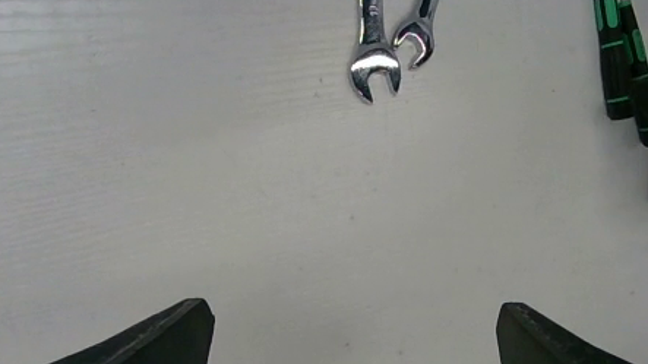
Q: If the screwdriver at pixel x=613, y=56 is pushed straight away from the large silver wrench at pixel x=416, y=29, which way does the screwdriver at pixel x=613, y=56 slide in the image, left or right? Return JSON.
A: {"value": "right"}
Q: Would swinging the camera right bring the screwdriver at pixel x=613, y=56 closer to the middle of the image? Return JSON.
A: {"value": "yes"}
